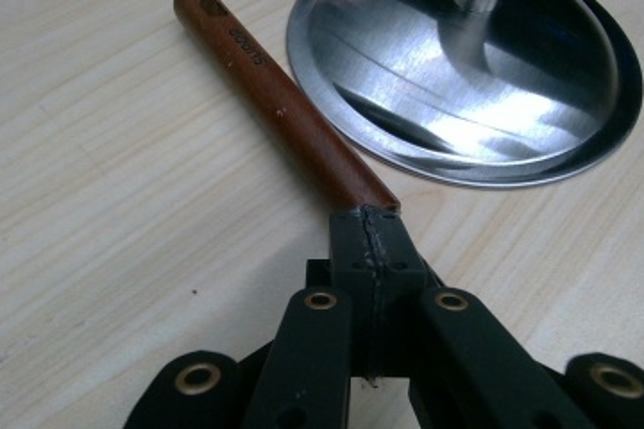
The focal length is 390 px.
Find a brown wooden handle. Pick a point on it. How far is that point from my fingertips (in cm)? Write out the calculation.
Where the fingertips would meet: at (360, 240), depth ≈ 11.4 cm
Brown wooden handle: at (283, 99), depth ≈ 11.4 cm
Forward = object depth − fingertip depth = 11.4 − 11.4 = 0.0 cm
Right of the fingertips ≈ -2.3 cm
Down from the fingertips ≈ -4.1 cm
Total distance = √(forward² + right² + down²) = √(0.0² + (-2.3)² + (-4.1)²) = 4.7 cm
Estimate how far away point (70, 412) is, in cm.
9.9
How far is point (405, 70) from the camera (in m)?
0.154
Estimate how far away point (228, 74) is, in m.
0.135
